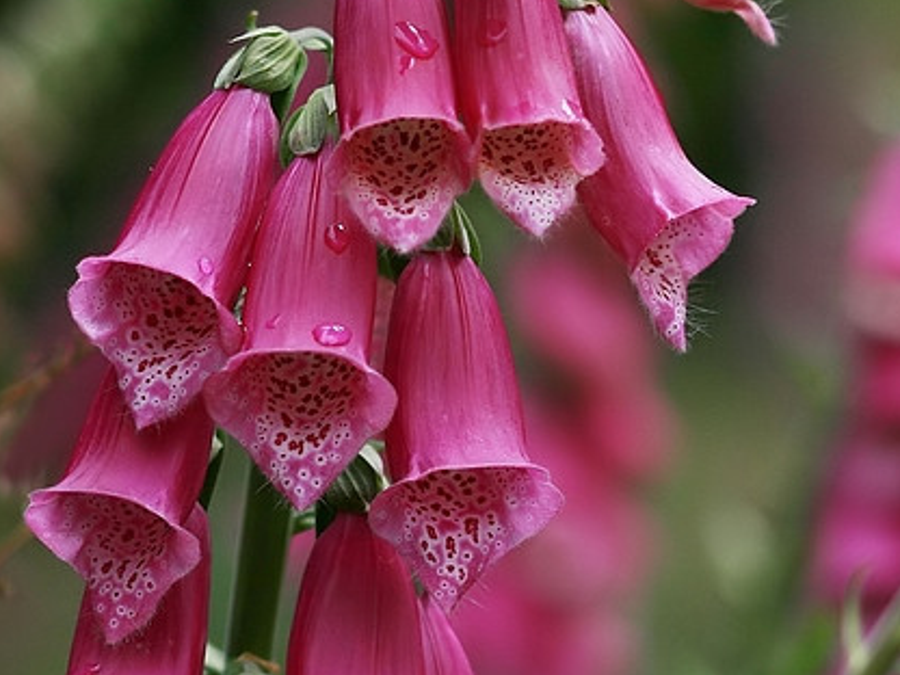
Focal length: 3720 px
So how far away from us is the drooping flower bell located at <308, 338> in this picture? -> 20 in.
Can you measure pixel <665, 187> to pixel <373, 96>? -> 2 in.
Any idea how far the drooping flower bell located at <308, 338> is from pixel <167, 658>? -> 2 in.
